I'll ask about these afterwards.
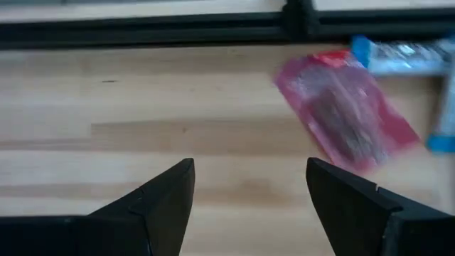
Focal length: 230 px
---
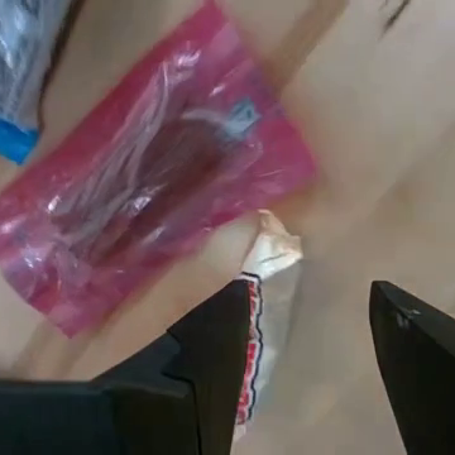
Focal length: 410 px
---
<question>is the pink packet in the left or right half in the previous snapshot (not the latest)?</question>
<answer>Right</answer>
